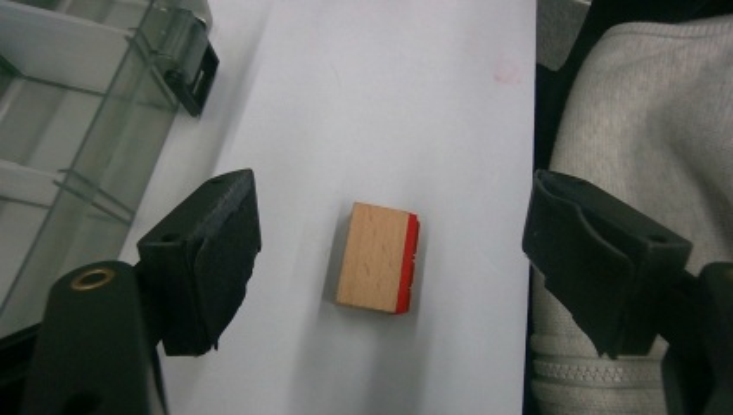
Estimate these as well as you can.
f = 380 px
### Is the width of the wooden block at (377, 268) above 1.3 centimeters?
yes

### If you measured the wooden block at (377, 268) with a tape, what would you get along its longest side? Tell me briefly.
3.5 centimeters or so.

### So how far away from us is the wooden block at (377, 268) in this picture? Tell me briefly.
I'd estimate 12.8 centimeters.

